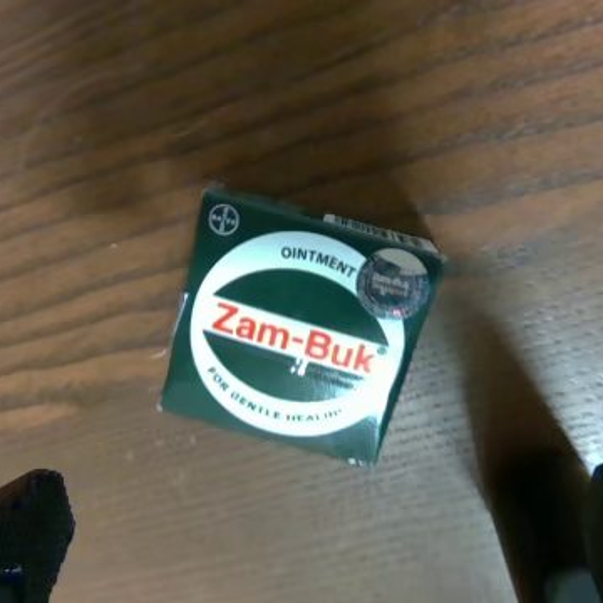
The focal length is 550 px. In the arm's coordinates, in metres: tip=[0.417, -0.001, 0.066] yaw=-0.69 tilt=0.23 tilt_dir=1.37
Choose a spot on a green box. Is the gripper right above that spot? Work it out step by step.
Green box: at (312, 285)
Spot straight below the gripper: (331, 384)
Error right in the picture ≈ -0.005 m
Error up in the picture ≈ 0.027 m
Picture right, in the arm's axes = (cos(yaw), sin(yaw)) = (cos(-0.69), sin(-0.69)) = (0.771, -0.637)
Picture up, in the arm's axes = (-sin(yaw), cos(yaw)) = (0.637, 0.771)
Move = error right · picture right + error up · picture up = -0.005 · (0.771, -0.637) + 0.027 · (0.637, 0.771) = (0.013, 0.024) m
New position = tip + move = (0.417, -0.001) + (0.013, 0.024) = (0.430, 0.023) m
Distance to move = √(0.013² + 0.024²) = 0.027 m
Lined up (within 0.02 m)? 0.027 ≥ 0.02, so no
